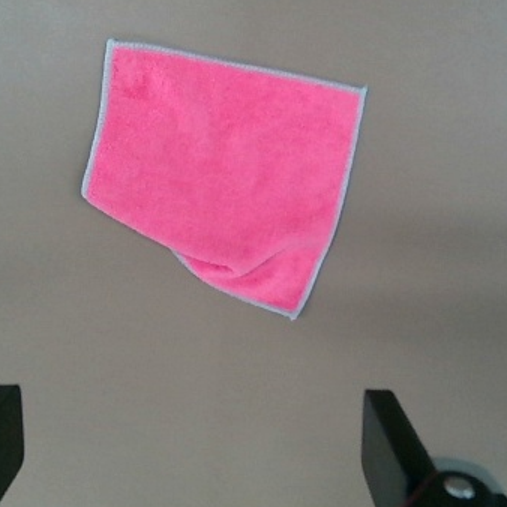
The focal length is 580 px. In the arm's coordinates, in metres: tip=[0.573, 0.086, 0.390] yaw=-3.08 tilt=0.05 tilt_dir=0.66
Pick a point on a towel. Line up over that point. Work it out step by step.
Towel: at (221, 158)
Spot straight below the gripper: (237, 193)
Error right in the image ~ -0.014 m
Error up in the image ~ 0.034 m
Image right, in the arm's axes = (cos(yaw), sin(yaw)) = (cos(-3.08), sin(-3.08)) = (-0.998, -0.062)
Image up, in the arm's axes = (-sin(yaw), cos(yaw)) = (0.062, -0.998)
Move = error right * image right + error up * image up = -0.014 * (-0.998, -0.062) + 0.034 * (0.062, -0.998) = (0.016, -0.033) m
Goal = tip + move = (0.573, 0.086) + (0.016, -0.033) = (0.589, 0.053) m
Distance to move = sqrt(0.016**2 + (-0.033)**2) = 0.037 m
Lined up before the move (within 0.02 m)? 0.037 >= 0.02, so no
